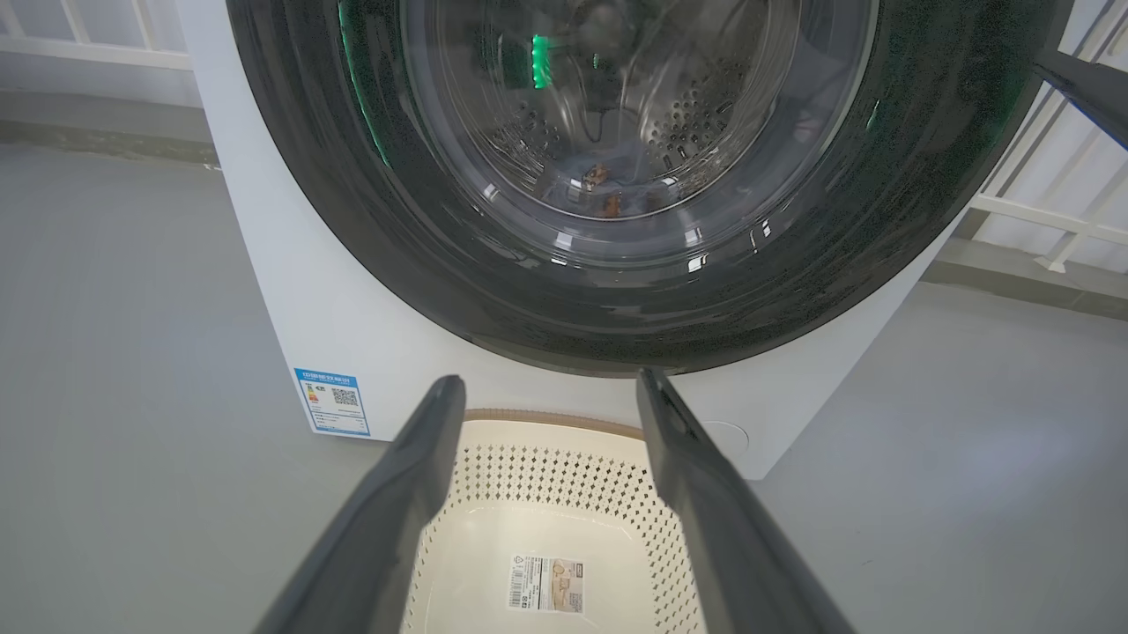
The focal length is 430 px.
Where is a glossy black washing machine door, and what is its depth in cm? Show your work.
Location: (352, 220)
Edges: (301, 188), (976, 188)
Size in pixels = 976 - 301 = 675 px
True size ≈ 45.6 cm
Distance from the camera = focal length × true size / size in pixels = 430 × 45.6 / 675 = 29.0 cm
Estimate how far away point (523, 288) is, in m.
0.347
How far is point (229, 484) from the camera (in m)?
0.472
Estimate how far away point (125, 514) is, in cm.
42.6
